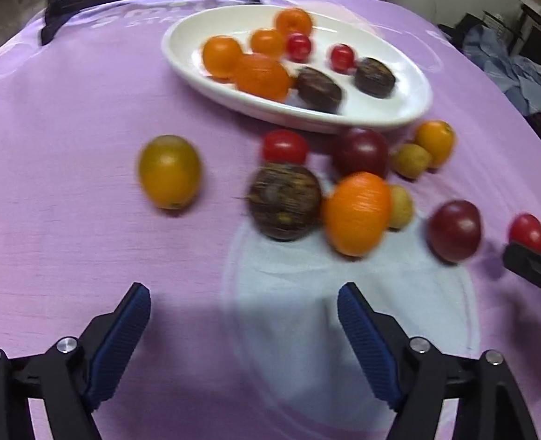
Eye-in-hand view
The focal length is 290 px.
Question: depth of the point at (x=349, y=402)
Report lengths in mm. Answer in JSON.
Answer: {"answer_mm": 113}

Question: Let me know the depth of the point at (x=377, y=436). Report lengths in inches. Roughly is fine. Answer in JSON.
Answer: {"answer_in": 4}

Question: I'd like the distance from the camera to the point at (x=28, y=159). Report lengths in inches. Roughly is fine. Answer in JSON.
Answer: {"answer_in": 6}

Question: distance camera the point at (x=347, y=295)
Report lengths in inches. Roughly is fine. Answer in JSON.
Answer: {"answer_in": 4}

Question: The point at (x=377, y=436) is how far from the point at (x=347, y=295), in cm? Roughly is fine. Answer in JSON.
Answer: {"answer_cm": 8}

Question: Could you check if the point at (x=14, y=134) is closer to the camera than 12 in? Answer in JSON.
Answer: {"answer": true}

